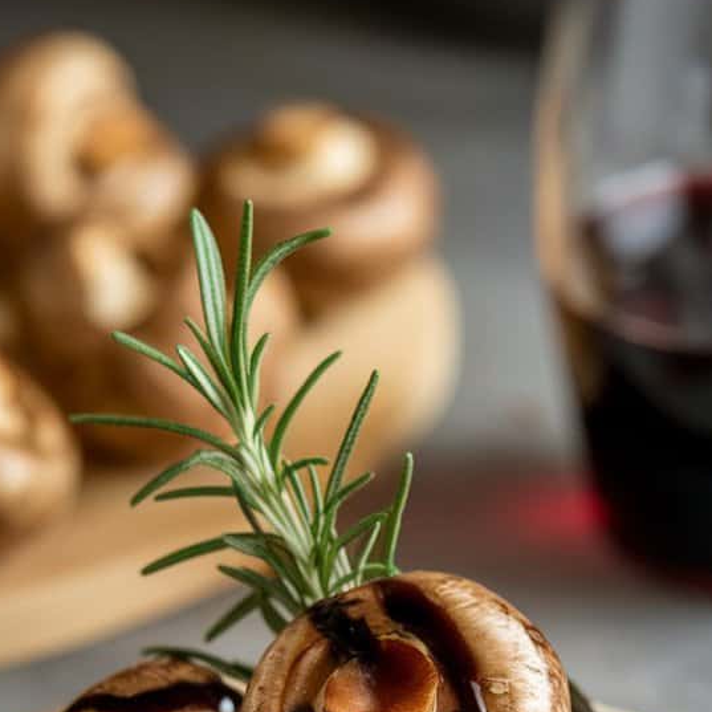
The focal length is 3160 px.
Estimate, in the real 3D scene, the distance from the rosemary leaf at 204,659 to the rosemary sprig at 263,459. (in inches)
1.6 inches.
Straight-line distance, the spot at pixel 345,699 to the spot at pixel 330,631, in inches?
0.5 inches.
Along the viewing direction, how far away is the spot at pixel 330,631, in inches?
18.7 inches.
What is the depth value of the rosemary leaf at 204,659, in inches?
20.9 inches.
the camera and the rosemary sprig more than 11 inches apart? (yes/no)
Yes.
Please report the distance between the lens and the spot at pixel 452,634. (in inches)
18.6 inches.
